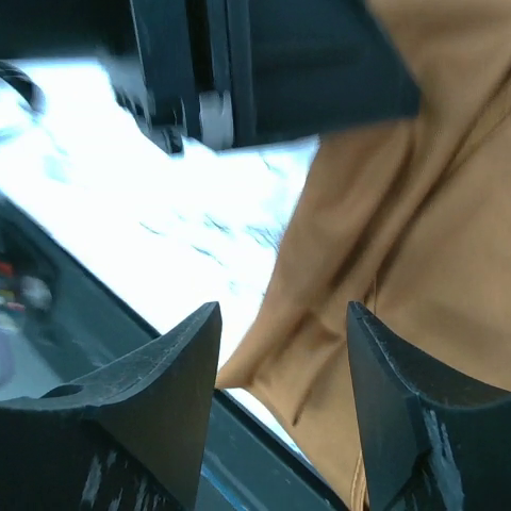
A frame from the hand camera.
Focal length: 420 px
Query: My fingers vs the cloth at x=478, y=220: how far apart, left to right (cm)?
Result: It's 7.9 cm right.
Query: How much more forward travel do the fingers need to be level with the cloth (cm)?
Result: About 4.0 cm, forward only.
